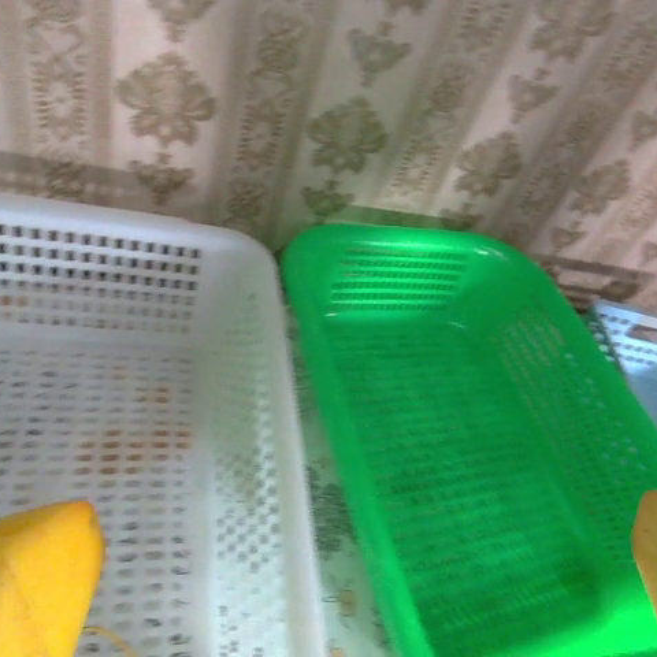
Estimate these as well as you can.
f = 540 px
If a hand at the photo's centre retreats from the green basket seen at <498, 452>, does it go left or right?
left
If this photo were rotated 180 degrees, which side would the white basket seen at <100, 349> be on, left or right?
right
